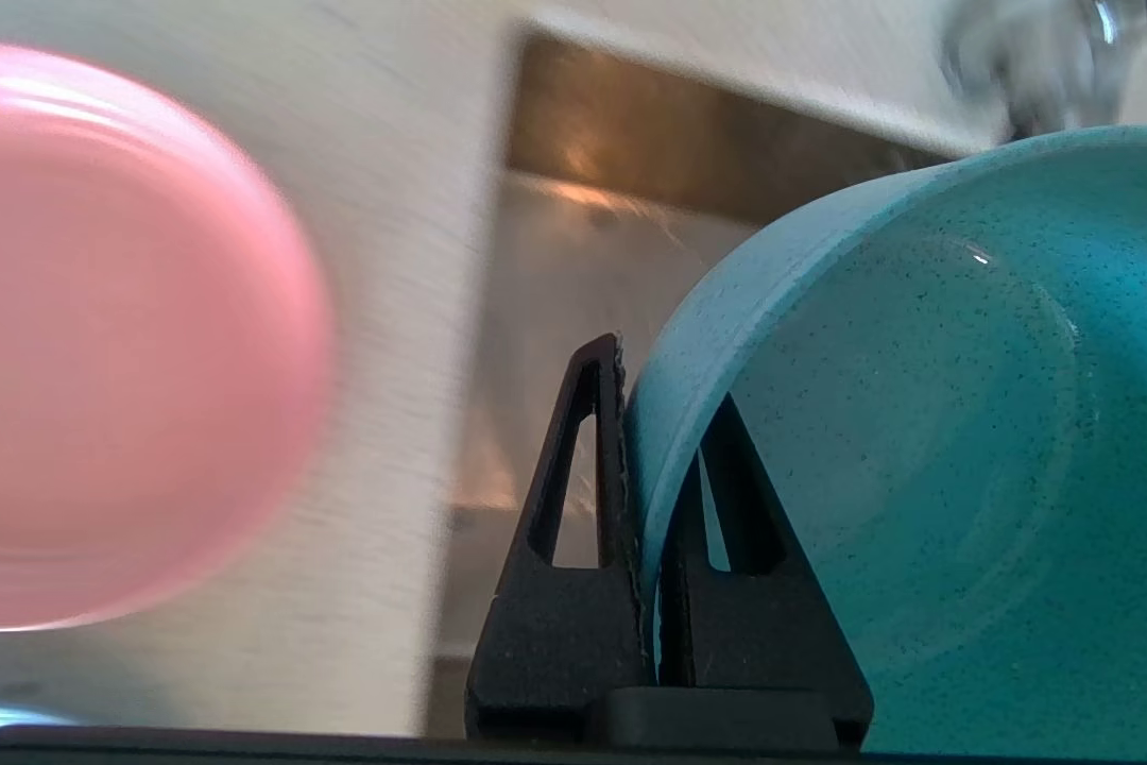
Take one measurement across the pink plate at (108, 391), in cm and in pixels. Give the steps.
True size ≈ 20.3 cm
Edge pixels: (108, 72), (108, 618)
Size in pixels = 618 - 72 = 546 px
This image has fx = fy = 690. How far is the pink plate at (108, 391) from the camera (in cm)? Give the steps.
Depth = focal length * true size / size in pixels = 690 * 20.3 / 546 = 25.7 cm
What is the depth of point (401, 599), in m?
0.312
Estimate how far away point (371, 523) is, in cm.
30.7
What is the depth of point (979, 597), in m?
0.161
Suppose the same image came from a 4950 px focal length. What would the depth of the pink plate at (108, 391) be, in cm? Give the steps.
Depth = focal length * true size / size in pixels = 4950 * 20.3 / 546 = 184.0 cm
